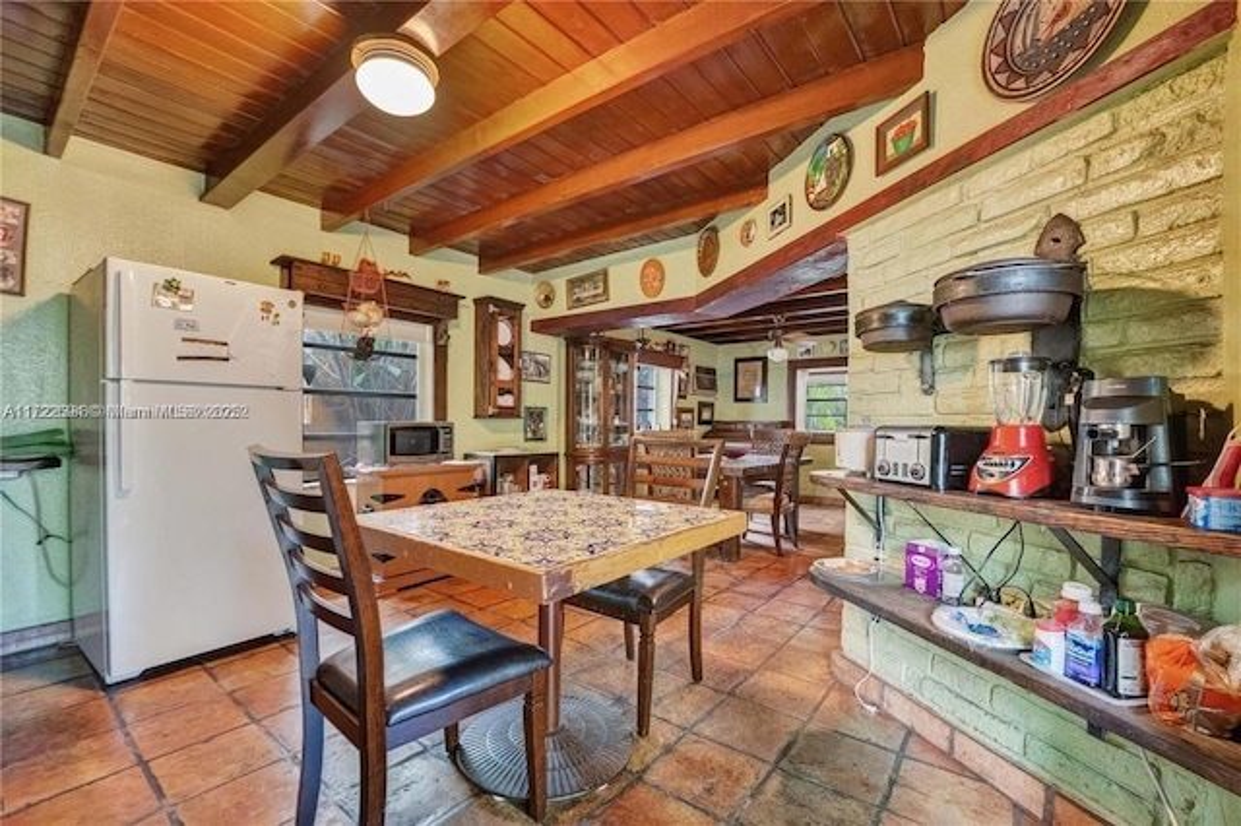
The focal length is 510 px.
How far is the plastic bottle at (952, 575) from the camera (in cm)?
164.3
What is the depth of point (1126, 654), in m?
1.061
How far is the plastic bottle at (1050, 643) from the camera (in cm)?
120.2
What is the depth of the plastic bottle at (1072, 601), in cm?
118.2
